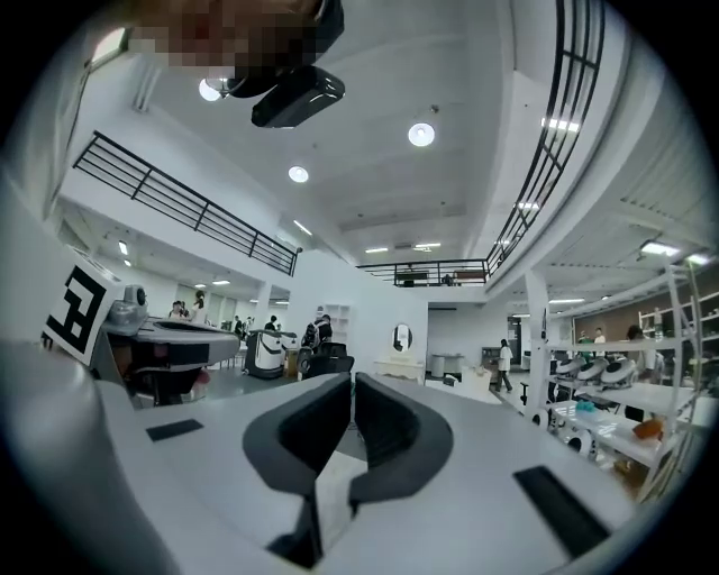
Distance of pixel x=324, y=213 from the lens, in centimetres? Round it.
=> Relative to the camera, pixel x=324, y=213 sits at a depth of 656 cm.
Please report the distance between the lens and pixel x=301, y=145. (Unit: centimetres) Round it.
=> Pixel x=301, y=145 has a depth from the camera of 370 cm.
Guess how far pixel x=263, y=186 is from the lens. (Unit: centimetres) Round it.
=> The distance between the lens and pixel x=263, y=186 is 464 cm.
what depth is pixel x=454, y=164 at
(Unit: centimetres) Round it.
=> From where the picture was taken, pixel x=454, y=164 is about 387 cm away.
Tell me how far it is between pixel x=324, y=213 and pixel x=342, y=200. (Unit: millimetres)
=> The estimated distance from pixel x=342, y=200 to pixel x=324, y=213 is 1113 mm.
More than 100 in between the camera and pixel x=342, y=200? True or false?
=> true
